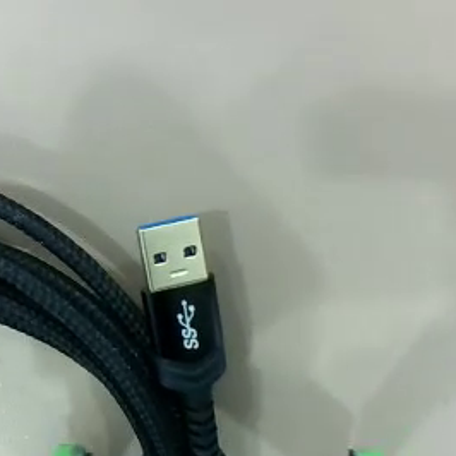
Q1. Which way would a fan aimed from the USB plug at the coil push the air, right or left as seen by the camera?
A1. left

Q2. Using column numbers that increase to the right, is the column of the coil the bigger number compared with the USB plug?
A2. no

